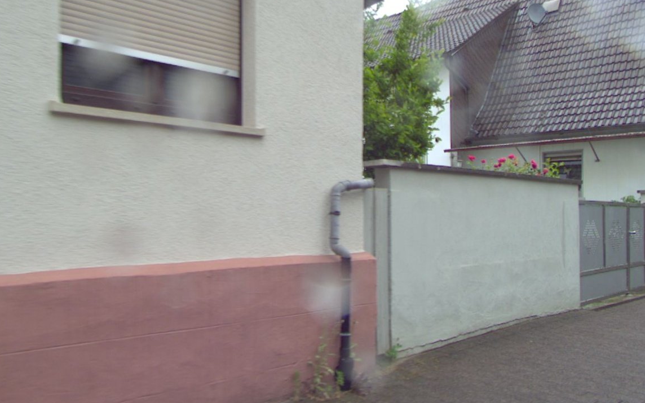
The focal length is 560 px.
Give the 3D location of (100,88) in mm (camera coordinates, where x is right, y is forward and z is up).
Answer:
(-1427, 3456, 695)

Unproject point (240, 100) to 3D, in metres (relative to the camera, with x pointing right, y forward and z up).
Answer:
(-0.64, 4.27, 0.75)

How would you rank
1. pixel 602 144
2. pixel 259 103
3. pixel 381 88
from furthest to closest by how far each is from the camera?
1. pixel 602 144
2. pixel 381 88
3. pixel 259 103

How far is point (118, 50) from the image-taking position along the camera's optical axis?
350cm

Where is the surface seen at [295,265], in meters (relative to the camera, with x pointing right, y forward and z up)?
(-0.21, 4.23, -0.47)

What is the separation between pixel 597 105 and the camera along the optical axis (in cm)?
1524

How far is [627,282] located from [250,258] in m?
8.33

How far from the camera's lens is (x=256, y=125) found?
4.15 meters

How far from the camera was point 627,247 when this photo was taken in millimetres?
10301

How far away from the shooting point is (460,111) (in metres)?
16.4

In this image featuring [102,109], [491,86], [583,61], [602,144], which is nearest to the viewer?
[102,109]

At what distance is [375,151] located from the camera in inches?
258

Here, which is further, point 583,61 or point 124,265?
point 583,61

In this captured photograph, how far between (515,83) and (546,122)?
7.92 ft

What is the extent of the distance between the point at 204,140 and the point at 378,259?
191 centimetres

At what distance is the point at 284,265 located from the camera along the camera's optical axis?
4164mm

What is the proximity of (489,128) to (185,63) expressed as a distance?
45.7 feet

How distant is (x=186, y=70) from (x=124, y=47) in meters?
0.43

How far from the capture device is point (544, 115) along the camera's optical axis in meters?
16.0

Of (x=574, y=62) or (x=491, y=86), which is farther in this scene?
(x=491, y=86)

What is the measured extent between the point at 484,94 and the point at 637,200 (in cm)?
661

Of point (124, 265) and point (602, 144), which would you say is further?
point (602, 144)

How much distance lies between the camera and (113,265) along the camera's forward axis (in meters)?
3.27
